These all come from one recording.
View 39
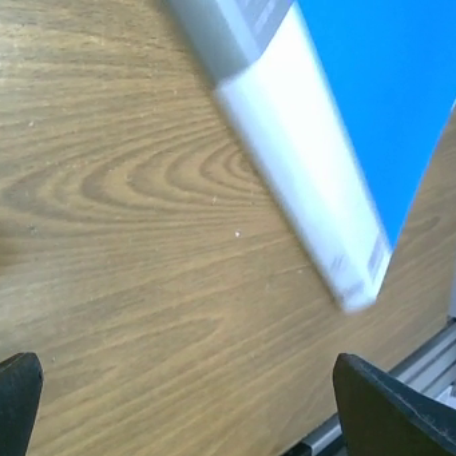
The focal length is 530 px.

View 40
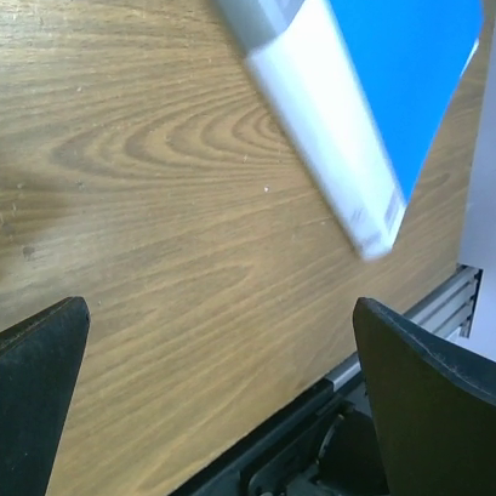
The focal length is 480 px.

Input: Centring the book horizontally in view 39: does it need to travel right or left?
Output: left
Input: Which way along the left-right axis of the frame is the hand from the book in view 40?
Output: left
